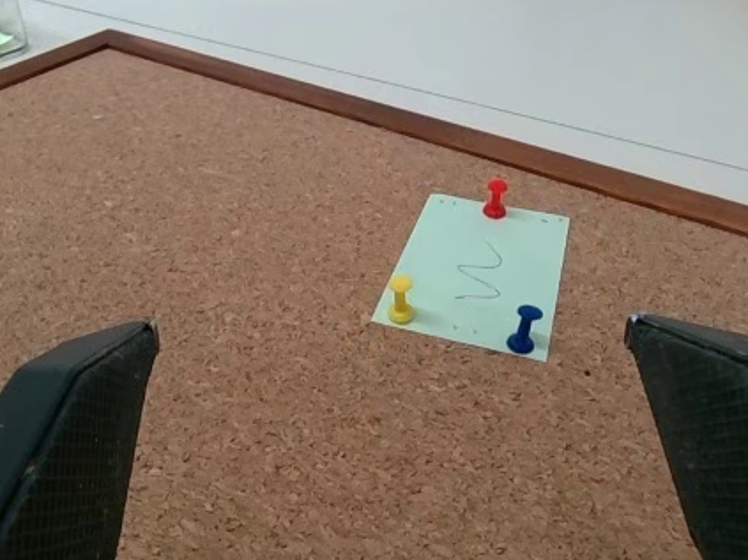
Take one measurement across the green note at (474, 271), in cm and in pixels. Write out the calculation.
Physical size ≈ 5.0 cm
Endpoints: (402, 255), (557, 290)
Size in pixels = √((557 - 402)² + (290 - 255)²) = 159 px
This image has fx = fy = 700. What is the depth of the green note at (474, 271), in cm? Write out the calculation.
Distance from the camera = focal length × physical size / size in pixels = 700 × 5.0 / 159 = 22.0 cm
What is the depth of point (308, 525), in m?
0.15
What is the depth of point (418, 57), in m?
0.39
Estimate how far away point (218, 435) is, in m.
0.17
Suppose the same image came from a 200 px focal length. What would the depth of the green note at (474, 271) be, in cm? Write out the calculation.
Distance from the camera = focal length × physical size / size in pixels = 200 × 5.0 / 159 = 6.3 cm
